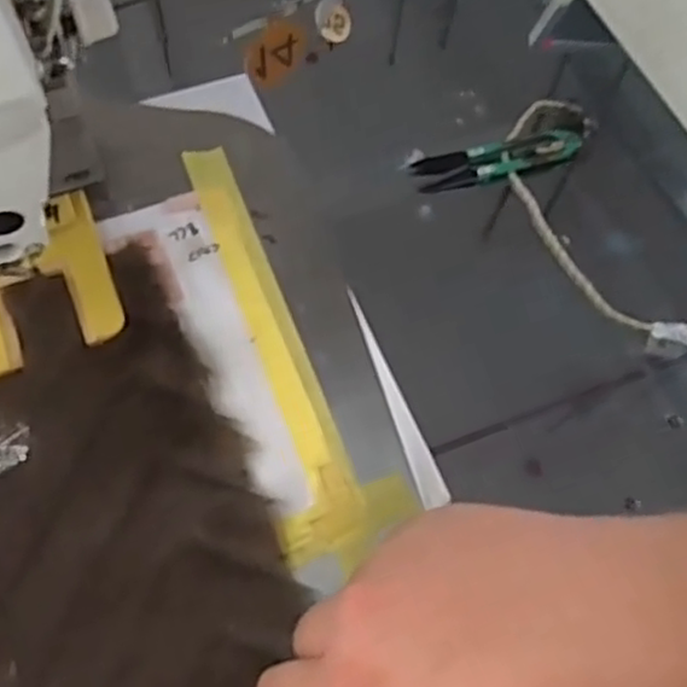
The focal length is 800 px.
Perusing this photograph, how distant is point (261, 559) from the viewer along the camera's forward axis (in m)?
0.375

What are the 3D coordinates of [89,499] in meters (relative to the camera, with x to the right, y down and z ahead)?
(-0.120, 0.073, 0.380)

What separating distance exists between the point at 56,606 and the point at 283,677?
13.2 cm

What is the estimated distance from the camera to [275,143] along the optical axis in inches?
19.23

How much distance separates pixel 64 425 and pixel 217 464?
3.09 inches

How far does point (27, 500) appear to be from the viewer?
14.89 inches

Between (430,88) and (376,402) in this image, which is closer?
(376,402)

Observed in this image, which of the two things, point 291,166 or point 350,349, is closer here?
point 350,349

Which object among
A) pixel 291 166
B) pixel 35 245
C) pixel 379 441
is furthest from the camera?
pixel 291 166

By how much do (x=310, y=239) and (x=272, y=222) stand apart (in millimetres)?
25

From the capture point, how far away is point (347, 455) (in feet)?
1.337

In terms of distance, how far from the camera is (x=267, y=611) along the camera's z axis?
0.367 meters

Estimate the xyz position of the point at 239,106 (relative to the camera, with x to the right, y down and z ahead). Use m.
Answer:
(-0.066, -0.151, 0.500)

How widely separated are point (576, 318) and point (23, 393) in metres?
0.308

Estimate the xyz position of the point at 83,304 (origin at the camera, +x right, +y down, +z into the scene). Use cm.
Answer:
(-13.8, -2.1, 42.1)

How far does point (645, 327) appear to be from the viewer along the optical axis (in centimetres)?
45.3

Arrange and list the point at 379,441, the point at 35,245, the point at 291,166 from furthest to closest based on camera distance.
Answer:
the point at 291,166, the point at 379,441, the point at 35,245

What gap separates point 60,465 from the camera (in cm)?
38.6

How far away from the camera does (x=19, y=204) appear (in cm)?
32.9

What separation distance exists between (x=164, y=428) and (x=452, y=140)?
25.7 centimetres

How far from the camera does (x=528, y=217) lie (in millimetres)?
484

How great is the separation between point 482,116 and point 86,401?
0.997 ft
